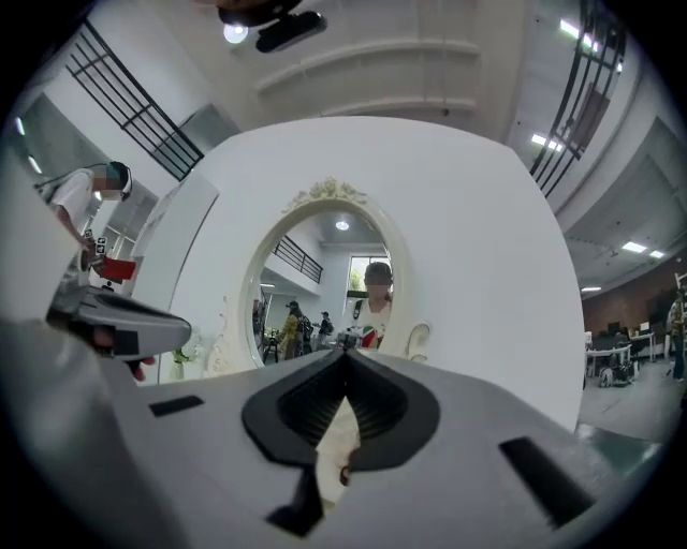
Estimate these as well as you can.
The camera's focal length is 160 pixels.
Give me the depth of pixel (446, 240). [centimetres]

About 37 centimetres.

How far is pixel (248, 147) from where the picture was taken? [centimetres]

About 105 centimetres.

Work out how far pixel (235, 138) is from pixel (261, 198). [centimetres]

About 170 centimetres.

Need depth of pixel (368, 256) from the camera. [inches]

About 17 inches.

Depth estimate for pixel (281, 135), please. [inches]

About 36 inches.

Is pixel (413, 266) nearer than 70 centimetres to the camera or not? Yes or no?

Yes.

